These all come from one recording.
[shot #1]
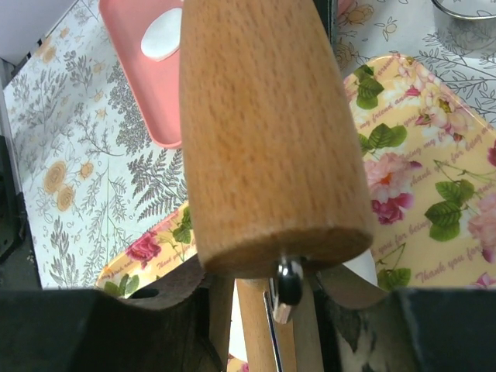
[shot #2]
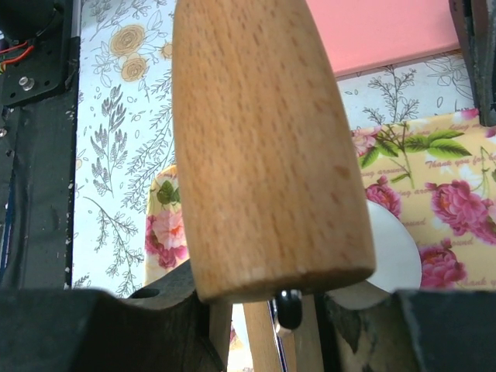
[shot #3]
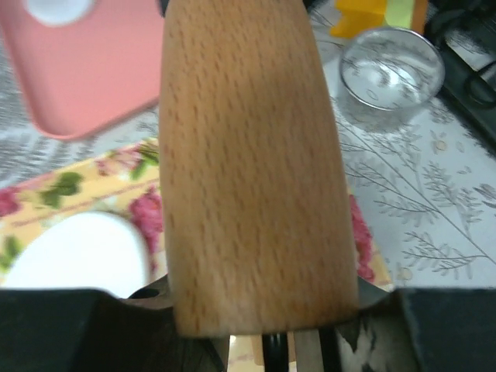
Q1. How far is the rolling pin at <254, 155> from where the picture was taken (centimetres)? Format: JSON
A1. {"result_cm": 6.7}

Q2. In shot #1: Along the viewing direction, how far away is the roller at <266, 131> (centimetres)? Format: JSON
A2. {"result_cm": 7.3}

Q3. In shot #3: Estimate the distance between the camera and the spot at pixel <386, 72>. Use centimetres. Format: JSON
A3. {"result_cm": 26.4}

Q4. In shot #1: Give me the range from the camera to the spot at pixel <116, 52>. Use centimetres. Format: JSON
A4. {"result_cm": 41.1}

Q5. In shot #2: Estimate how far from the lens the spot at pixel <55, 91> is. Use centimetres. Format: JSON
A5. {"result_cm": 33.6}

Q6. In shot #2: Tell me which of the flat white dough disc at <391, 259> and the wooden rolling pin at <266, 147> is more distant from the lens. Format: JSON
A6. {"result": "flat white dough disc"}

